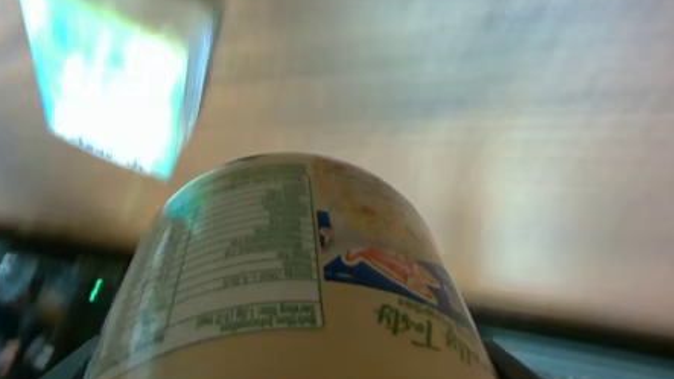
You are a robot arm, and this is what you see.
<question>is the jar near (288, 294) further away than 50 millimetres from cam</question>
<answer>Yes.</answer>
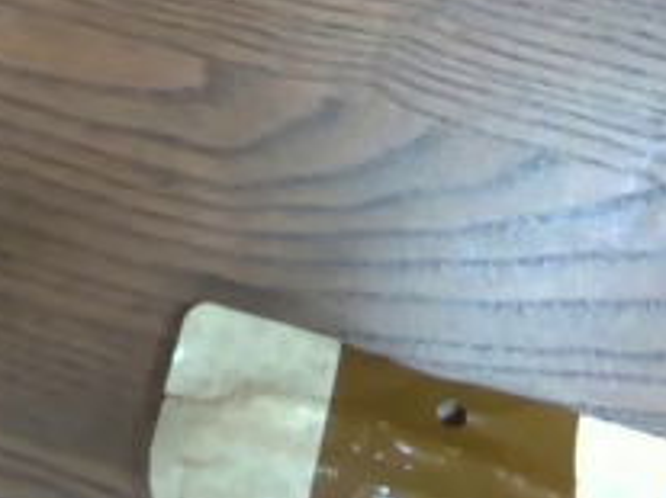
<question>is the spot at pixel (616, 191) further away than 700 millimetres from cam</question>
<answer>No.</answer>
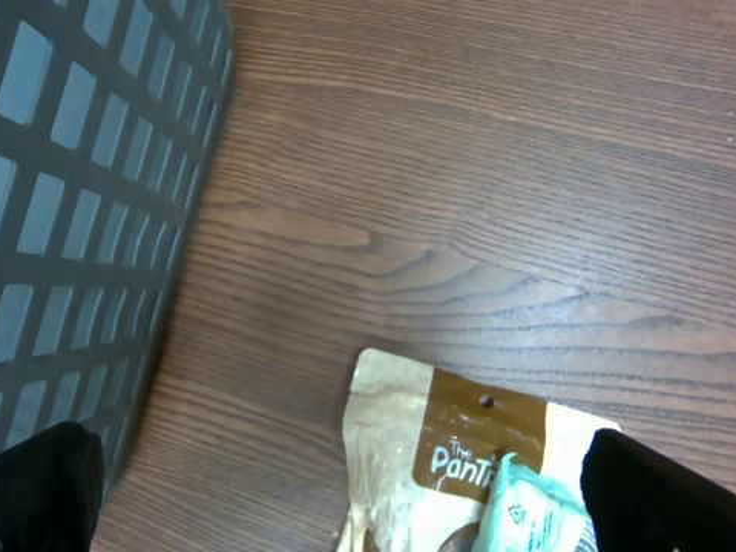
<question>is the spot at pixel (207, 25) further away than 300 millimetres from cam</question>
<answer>No.</answer>
